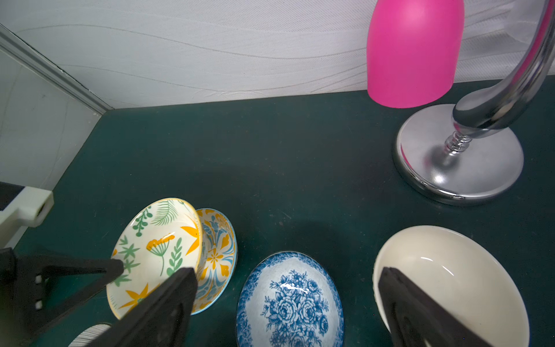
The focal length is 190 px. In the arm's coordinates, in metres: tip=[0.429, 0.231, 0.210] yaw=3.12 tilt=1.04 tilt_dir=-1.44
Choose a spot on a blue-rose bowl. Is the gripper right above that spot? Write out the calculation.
Blue-rose bowl: at (288, 300)
Spot straight below the gripper: (313, 292)
Error right in the picture: about -0.032 m
Error up in the picture: about -0.007 m
Picture right, in the arm's axes = (cos(yaw), sin(yaw)) = (cos(3.12), sin(3.12)) = (-1.000, 0.022)
Picture up, in the arm's axes = (-sin(yaw), cos(yaw)) = (-0.022, -1.000)
Move = error right * picture right + error up * picture up = -0.032 * (-1.000, 0.022) + (-0.007) * (-0.022, -1.000) = (0.032, 0.006) m
New position = tip + move = (0.429, 0.231) + (0.032, 0.006) = (0.461, 0.237) m
Length of the move = sqrt(0.032^2 + 0.006^2) = 0.033 m
Lined up (within 0.02 m)? 0.033 >= 0.02, so no
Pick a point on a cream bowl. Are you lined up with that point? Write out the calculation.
Cream bowl: at (450, 270)
Spot straight below the gripper: (313, 292)
Error right in the picture: about 0.145 m
Error up in the picture: about 0.019 m
Picture right, in the arm's axes = (cos(yaw), sin(yaw)) = (cos(3.12), sin(3.12)) = (-1.000, 0.022)
Picture up, in the arm's axes = (-sin(yaw), cos(yaw)) = (-0.022, -1.000)
Move = error right * picture right + error up * picture up = 0.145 * (-1.000, 0.022) + 0.019 * (-0.022, -1.000) = (-0.145, -0.016) m
New position = tip + move = (0.429, 0.231) + (-0.145, -0.016) = (0.284, 0.215) m
Length of the move = sqrt((-0.145)^2 + (-0.016)^2) = 0.146 m
Lined up (within 0.02 m)? 0.146 >= 0.02, so no
